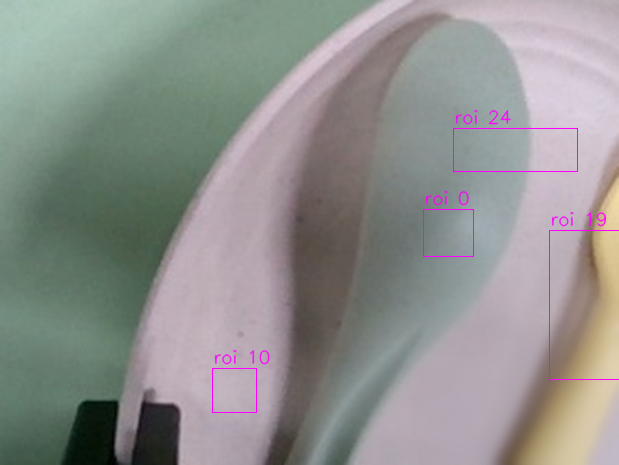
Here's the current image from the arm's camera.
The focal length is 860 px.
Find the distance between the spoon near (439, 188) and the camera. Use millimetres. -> The spoon near (439, 188) sits about 189 mm away.
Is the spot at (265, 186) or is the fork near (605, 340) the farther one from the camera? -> The farther one is the fork near (605, 340).
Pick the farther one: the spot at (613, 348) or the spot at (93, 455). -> The spot at (613, 348) is deeper.
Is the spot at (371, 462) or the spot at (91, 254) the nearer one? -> Closer: the spot at (91, 254)
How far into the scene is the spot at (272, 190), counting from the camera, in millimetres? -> Roughly 185 mm from the viewpoint.
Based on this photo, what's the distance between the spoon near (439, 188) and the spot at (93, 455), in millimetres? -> 92 mm or so.
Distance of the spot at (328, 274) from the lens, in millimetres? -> Somewhere near 198 mm.
